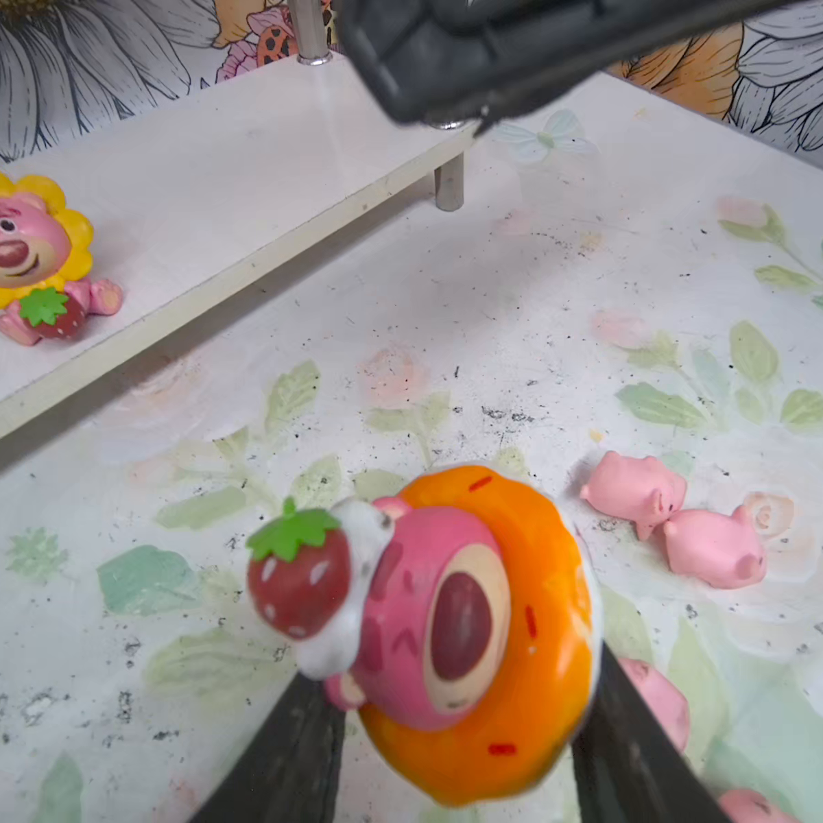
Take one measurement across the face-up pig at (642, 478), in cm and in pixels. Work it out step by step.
Actual size ~ 3.3 cm
Edge pixels: (618, 516), (656, 458)
Apparent size = sqrt((656 - 618)**2 + (516 - 458)**2) = 69 px
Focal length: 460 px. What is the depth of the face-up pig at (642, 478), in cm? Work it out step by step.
Distance = focal length * actual size / apparent size = 460 * 3.3 / 69 = 22.0 cm
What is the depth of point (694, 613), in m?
0.219
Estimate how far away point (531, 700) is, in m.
0.073
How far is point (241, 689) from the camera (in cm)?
20.0
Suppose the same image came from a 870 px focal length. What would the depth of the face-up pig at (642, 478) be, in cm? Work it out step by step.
Distance = focal length * actual size / apparent size = 870 * 3.3 / 69 = 41.6 cm
